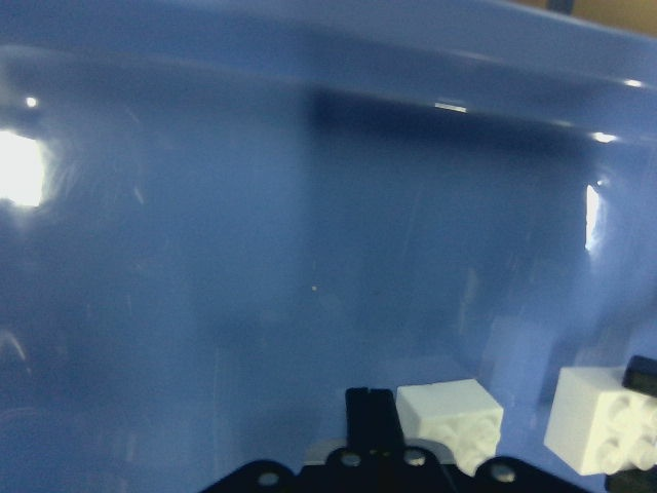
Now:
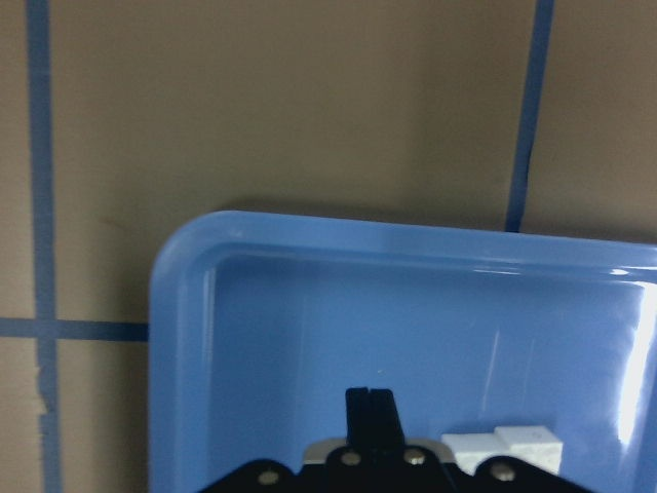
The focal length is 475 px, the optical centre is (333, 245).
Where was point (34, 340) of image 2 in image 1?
out of view
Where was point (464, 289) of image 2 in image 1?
[411, 131]
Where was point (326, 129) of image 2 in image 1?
out of view
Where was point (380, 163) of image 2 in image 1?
out of view
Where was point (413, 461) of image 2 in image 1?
on the gripper
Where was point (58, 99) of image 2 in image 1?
out of view
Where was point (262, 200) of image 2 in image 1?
out of view
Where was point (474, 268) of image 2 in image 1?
[434, 89]
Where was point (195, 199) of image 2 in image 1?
out of view
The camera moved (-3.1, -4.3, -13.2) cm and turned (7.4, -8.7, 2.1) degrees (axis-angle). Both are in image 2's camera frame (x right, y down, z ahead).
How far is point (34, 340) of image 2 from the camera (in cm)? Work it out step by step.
In image 1: out of view, so can't triangulate
Estimated depth ≈ 24.8 cm
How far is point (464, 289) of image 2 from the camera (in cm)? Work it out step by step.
In image 1: (411, 131)
Lens distortion: small
With the camera's turn undone = (411, 131) rotated by (-7.4, 8.7, -2.1) degrees = (482, 187)
Shift in y = 187 − 289 = -102 px
Pixels from centre = 187 − 245 = -58 px
Depth = (focal length × move down − pixels from centre × move ahead) ÷ shift = (475 × (-4.3) − (-58) × (-13.2)) ÷ (-102) = (-2042.5 − 765.6) ÷ (-102) = -2808.1 ÷ (-102) = 27.5 cm
